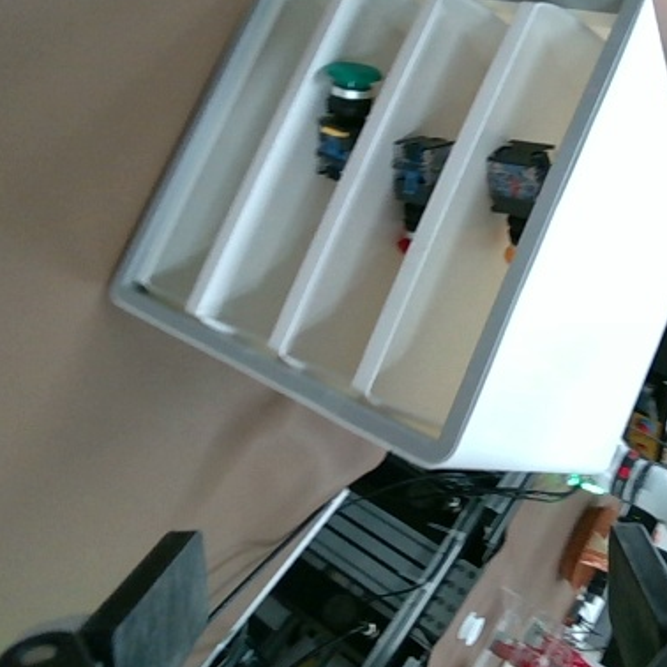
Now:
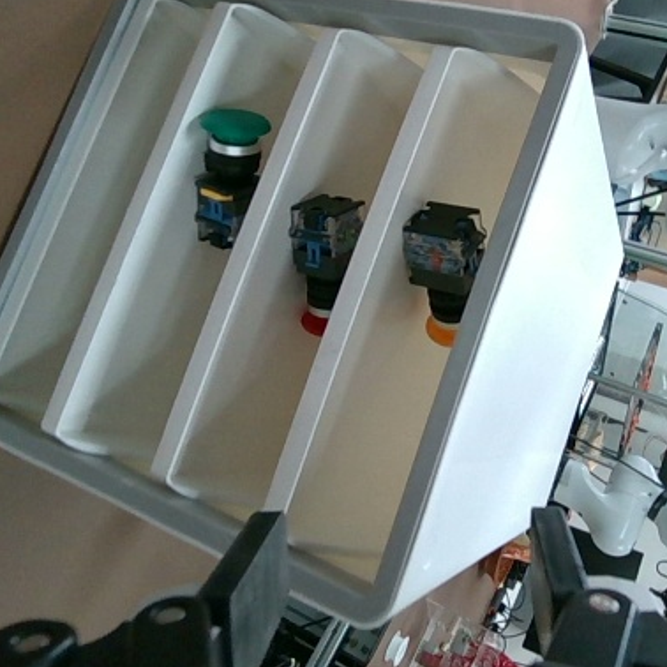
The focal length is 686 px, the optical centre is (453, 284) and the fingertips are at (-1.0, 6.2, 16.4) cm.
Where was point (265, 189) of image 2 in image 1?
[372, 125]
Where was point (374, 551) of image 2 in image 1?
[439, 421]
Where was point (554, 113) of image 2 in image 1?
[619, 52]
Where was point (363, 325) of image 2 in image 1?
[445, 242]
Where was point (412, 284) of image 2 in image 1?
[494, 213]
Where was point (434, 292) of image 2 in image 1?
[512, 218]
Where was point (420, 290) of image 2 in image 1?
[501, 218]
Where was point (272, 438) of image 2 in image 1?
[364, 335]
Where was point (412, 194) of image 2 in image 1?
[495, 132]
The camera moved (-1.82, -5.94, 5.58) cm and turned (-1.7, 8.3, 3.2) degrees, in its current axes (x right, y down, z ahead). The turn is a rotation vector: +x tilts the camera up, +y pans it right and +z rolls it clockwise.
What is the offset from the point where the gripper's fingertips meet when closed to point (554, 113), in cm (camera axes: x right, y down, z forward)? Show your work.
Same point in image 1: (619, 52)
Lens distortion: small
Without the rotation = (619, 52) rotated by (1.7, -8.3, -3.2) degrees = (504, 29)
Parallax in y = 29 - 113 = -84 px
Pixels from centre = 29 - 284 = -255 px
Depth = (focal length * move down - pixels from centre * move ahead) / parallax = (686 * (-5.94) - (-255) * 5.58) / (-84) = (-4074.84 - (-1422.9)) / (-84) = -2651.94 / (-84) = 31.6 cm
Right of the camera = (x - centre x) * depth / focal length = (554 - 453) * 31.6 / 686 = 4.7 cm
Down from the camera = (y - centre y) * depth / focal length = (113 - 284) * 31.6 / 686 = -7.9 cm
From the fingertips = (right, down, depth) - fingertips = (4.7, -7.9, 31.6) - (-1.0, 6.2, 16.4) = (5.7, -14.1, 15.2) cm
If I closed now, would that point be between the fingertips? no
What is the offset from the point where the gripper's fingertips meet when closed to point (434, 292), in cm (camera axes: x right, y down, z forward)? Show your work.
Same point in image 1: (512, 218)
Lens distortion: small
Without the rotation = (512, 218) rotated by (1.7, -8.3, -3.2) degrees = (408, 197)
Parallax in y = 197 - 292 = -95 px
Pixels from centre = 197 - 284 = -87 px
Depth = (focal length * move down - pixels from centre * move ahead) / parallax = (686 * (-5.94) - (-87) * 5.58) / (-95) = (-4074.84 - (-485.46)) / (-95) = -3589.38 / (-95) = 37.8 cm
Right of the camera = (x - centre x) * depth / focal length = (434 - 453) * 37.8 / 686 = -1.0 cm
Down from the camera = (y - centre y) * depth / focal length = (292 - 284) * 37.8 / 686 = 0.4 cm
From the fingertips = (right, down, depth) - fingertips = (-1.0, 0.4, 37.8) - (-1.0, 6.2, 16.4) = (0.0, -5.8, 21.4) cm
If I closed now, would that point be between the fingertips? no
